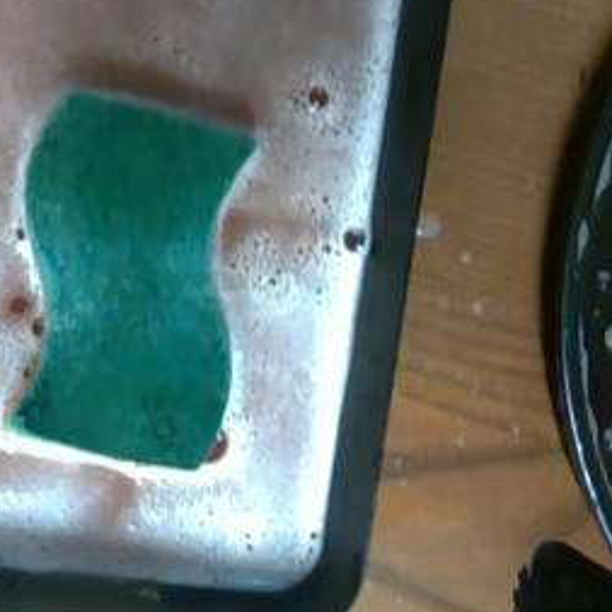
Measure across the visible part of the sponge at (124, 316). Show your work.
Actual size ≈ 11.5 cm
Edge pixels: (110, 456), (146, 105)
Size in pixels = √((146 − 110)² + (456 − 105)²) = 353 px
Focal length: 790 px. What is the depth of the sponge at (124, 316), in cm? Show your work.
Distance = focal length × actual size ÷ size in pixels = 790 × 11.5 ÷ 353 = 25.7 cm
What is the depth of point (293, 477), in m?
0.282
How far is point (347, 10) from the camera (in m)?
0.279
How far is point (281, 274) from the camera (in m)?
0.278
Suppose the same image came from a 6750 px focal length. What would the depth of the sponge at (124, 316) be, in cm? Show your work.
Distance = focal length × actual size ÷ size in pixels = 6750 × 11.5 ÷ 353 = 219.9 cm
